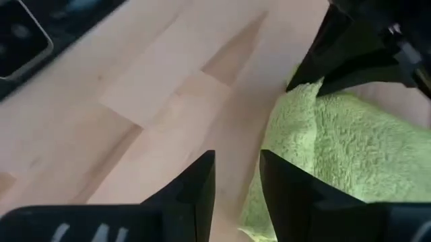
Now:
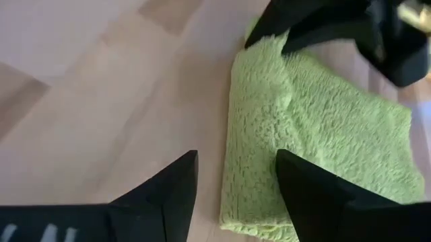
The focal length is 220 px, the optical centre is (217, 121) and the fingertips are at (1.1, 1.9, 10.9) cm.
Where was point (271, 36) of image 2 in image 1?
[305, 84]
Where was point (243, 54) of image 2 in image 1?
[283, 97]
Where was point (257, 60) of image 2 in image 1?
[288, 102]
